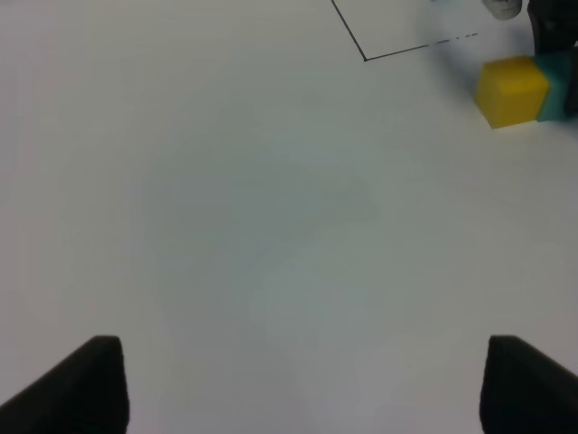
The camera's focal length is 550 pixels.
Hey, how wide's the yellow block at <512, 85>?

4.9 cm

